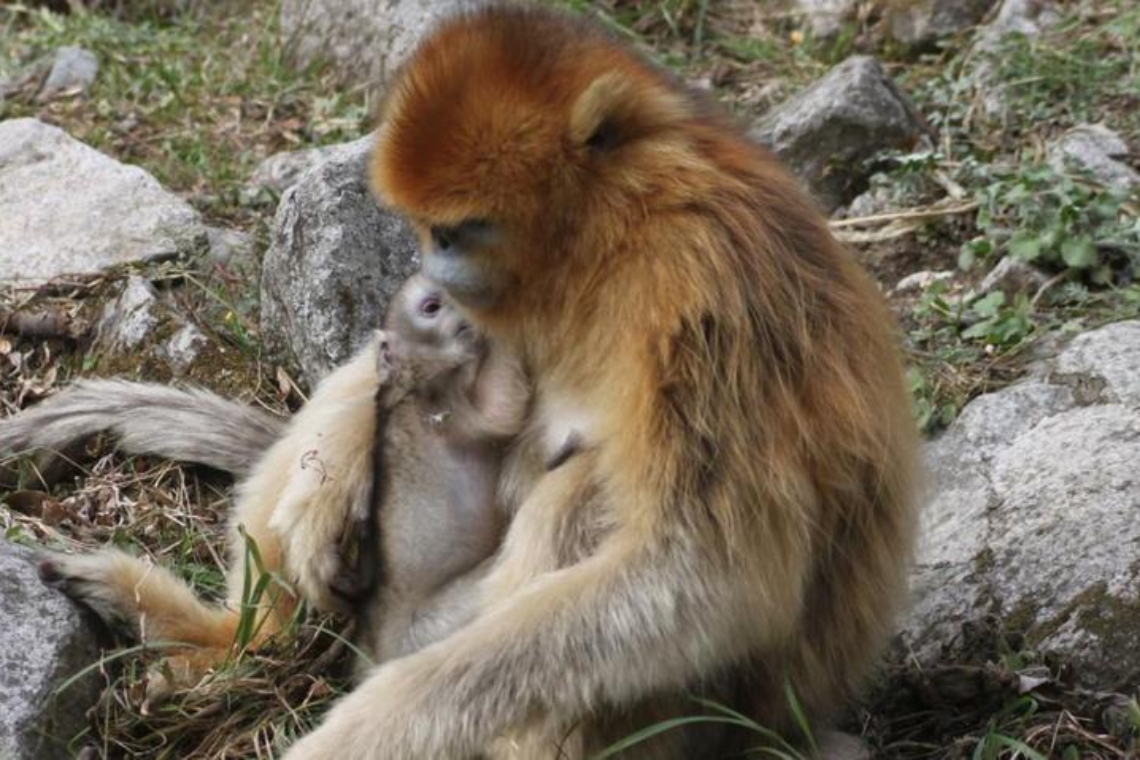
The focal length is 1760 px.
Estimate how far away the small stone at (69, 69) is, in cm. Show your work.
Edges: (44, 78), (96, 78)
Real span ≈ 25.7 cm
Apparent span = 96 − 44 = 52 px
Depth = focal length × real span / apparent span = 1760 × 25.7 / 52 = 869.8 cm
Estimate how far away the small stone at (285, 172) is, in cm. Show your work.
Edges: (242, 191), (331, 147)
Real span ≈ 41.6 cm
Apparent span = √((331 − 242)² + (191 − 147)²) = 99 px
Depth = focal length × real span / apparent span = 1760 × 41.6 / 99 = 739.6 cm
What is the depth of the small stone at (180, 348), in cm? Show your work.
Edges: (200, 330), (166, 364)
Real span ≈ 16.9 cm
Apparent span = √((200 − 166)² + (364 − 330)²) = 48 px
Depth = focal length × real span / apparent span = 1760 × 16.9 / 48 = 619.7 cm
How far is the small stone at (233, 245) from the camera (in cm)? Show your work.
Edges: (207, 247), (254, 247)
Real span ≈ 17.7 cm
Apparent span = 254 − 207 = 47 px
Depth = focal length × real span / apparent span = 1760 × 17.7 / 47 = 662.8 cm
